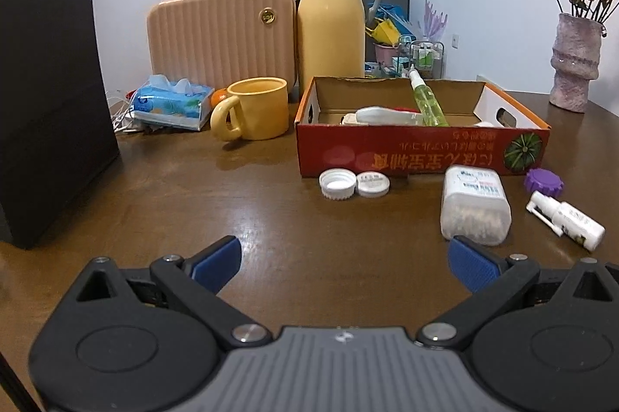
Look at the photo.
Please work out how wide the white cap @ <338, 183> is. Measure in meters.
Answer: My estimate is 0.04 meters.
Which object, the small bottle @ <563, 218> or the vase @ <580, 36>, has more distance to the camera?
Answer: My answer is the vase.
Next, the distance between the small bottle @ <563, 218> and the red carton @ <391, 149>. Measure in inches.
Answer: It's about 8 inches.
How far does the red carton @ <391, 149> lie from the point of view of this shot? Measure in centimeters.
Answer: I'd estimate 37 centimeters.
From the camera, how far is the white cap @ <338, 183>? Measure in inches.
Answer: About 14 inches from the camera.
